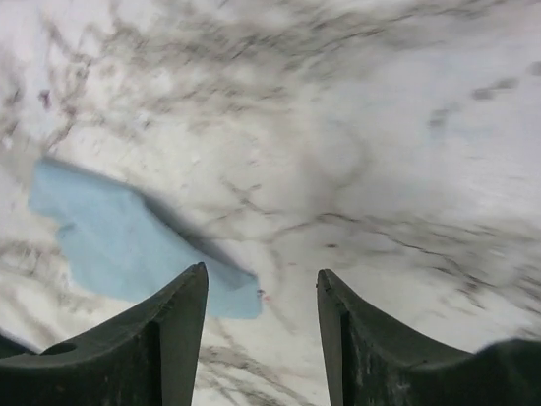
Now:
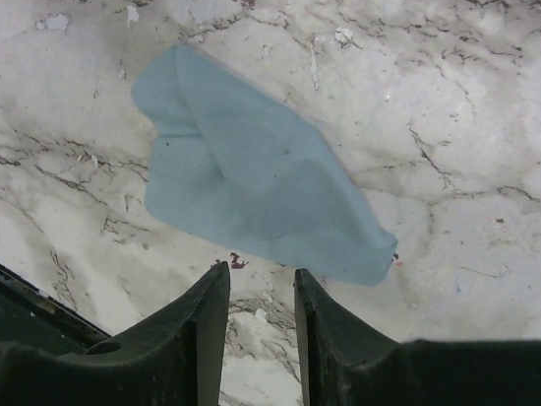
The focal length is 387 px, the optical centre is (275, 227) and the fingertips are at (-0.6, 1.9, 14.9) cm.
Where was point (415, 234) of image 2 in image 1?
[268, 270]
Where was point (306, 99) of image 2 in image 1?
[140, 176]
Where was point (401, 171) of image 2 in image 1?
[234, 219]
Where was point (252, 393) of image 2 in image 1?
out of view
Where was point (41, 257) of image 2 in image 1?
[33, 329]
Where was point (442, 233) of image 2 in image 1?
[288, 265]
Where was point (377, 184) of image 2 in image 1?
[220, 234]
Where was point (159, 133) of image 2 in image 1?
[59, 226]
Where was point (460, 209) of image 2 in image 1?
[295, 242]
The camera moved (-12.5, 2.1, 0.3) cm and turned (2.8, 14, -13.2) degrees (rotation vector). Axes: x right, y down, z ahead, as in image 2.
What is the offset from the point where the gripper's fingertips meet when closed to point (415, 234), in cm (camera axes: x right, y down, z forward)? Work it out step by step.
In image 1: (268, 270)
Lens distortion: small
Without the rotation = (268, 270) rotated by (-2.8, -14, 13.2) degrees = (159, 277)
Shift in x = 159 - 415 = -256 px
Pixels from centre = 159 - 275 = -116 px
Depth = (focal length · move right - pixels from centre · move ahead) / shift = (387 · (-12.5) - (-116) · 0.3) / (-256) = (-4837.5 - (-34.8)) / (-256) = -4802.7 / (-256) = 18.8 cm
Right of the camera = (x - centre x) · depth / focal length = (415 - 275) · 18.8 / 387 = 6.8 cm
Down from the camera = (y - centre y) · depth / focal length = (234 - 227) · 18.8 / 387 = 0.3 cm
From the fingertips = (right, down, depth) - fingertips = (6.8, 0.3, 18.8) - (-0.6, 1.9, 14.9) = (7.4, -1.6, 3.9) cm
Would the fingertips close on that exact spot? no
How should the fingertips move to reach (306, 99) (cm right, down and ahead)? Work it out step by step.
In image 1: (140, 176)
Lens distortion: small
Without the rotation = (140, 176) rotated by (-2.8, -14, 13.2) degrees = (40, 146)
Shift in x = 40 - 306 = -266 px
Pixels from centre = 40 - 275 = -235 px
Depth = (focal length · move right - pixels from centre · move ahead) / shift = (387 · (-12.5) - (-235) · 0.3) / (-266) = (-4837.5 - (-70.5)) / (-266) = -4767 / (-266) = 17.9 cm
Right of the camera = (x - centre x) · depth / focal length = (306 - 275) · 17.9 / 387 = 1.4 cm
Down from the camera = (y - centre y) · depth / focal length = (99 - 227) · 17.9 / 387 = -5.9 cm
From the fingertips = (right, down, depth) - fingertips = (1.4, -5.9, 17.9) - (-0.6, 1.9, 14.9) = (2.0, -7.8, 3.0) cm
Would the fingertips close on that exact spot? no
